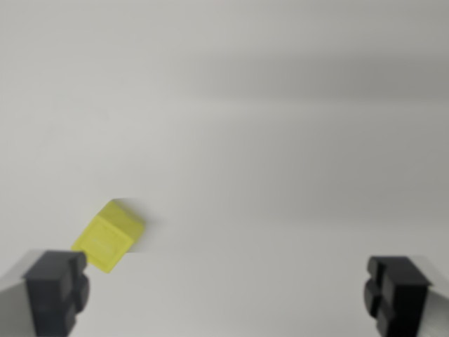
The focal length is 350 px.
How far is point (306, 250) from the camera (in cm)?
47.7
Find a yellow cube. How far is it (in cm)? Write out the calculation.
Location: (109, 235)
Opposite edges: (90, 262), (131, 208)
Apparent size = sqrt((131 - 90)^2 + (262 - 208)^2) = 68 px
Actual size: about 8.3 cm
Depth = focal length * actual size / apparent size = 350 * 8.3 / 68 = 42.7 cm
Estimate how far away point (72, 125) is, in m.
0.440
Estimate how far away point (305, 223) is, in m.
0.469
